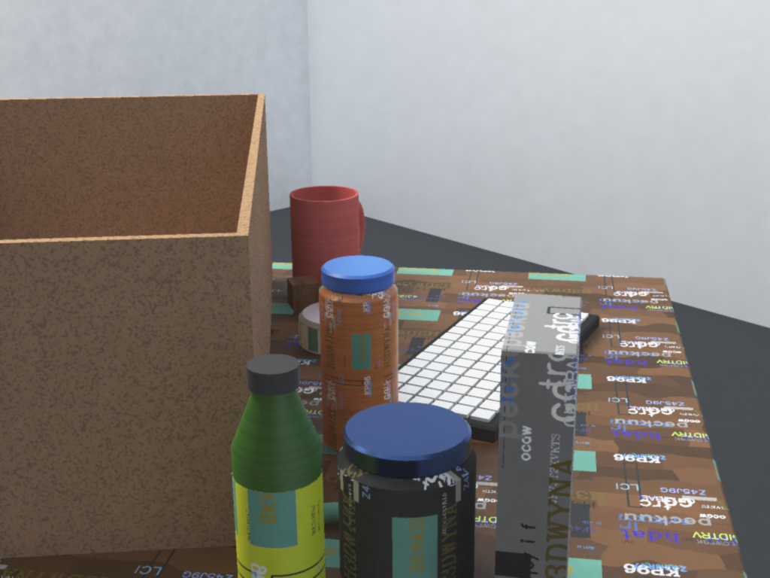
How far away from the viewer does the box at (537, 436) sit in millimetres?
581
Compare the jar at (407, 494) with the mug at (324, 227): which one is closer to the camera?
jar
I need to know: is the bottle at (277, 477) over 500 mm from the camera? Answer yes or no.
yes
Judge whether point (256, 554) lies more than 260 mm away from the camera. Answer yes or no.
yes
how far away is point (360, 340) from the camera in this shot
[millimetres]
834
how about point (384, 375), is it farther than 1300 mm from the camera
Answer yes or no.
no
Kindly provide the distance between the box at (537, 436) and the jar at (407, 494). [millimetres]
100
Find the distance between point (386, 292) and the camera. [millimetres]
836
